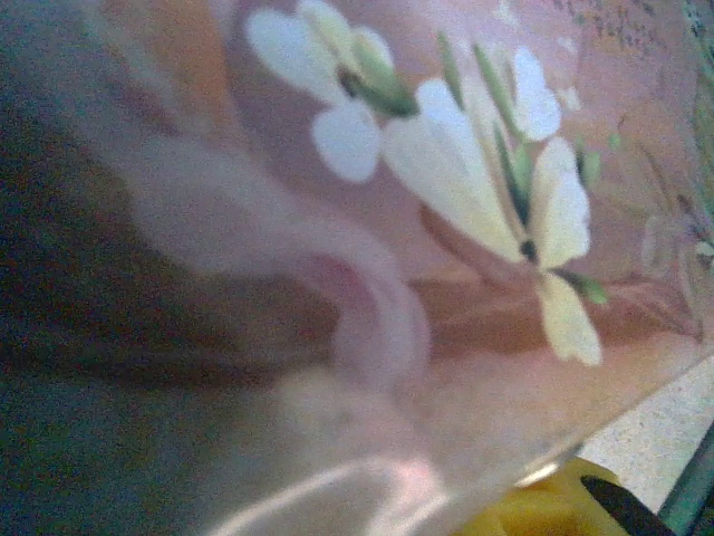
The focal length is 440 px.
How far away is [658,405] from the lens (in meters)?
0.302

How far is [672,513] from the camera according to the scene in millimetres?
294

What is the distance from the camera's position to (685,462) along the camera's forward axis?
0.317 metres

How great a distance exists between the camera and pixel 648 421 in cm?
29.0

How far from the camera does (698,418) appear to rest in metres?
0.347

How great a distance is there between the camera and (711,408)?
367 mm

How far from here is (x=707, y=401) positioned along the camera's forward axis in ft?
1.192

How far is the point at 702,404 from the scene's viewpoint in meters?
0.355

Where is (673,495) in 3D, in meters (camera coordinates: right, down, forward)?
(0.220, 0.158, 0.298)

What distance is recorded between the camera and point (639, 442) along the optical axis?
0.911 ft
